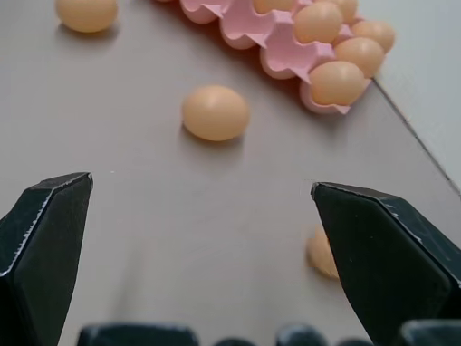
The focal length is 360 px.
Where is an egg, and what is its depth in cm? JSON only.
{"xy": [216, 111], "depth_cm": 23.2}
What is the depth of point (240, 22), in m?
0.297
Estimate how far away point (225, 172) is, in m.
0.248
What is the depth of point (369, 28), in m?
0.319
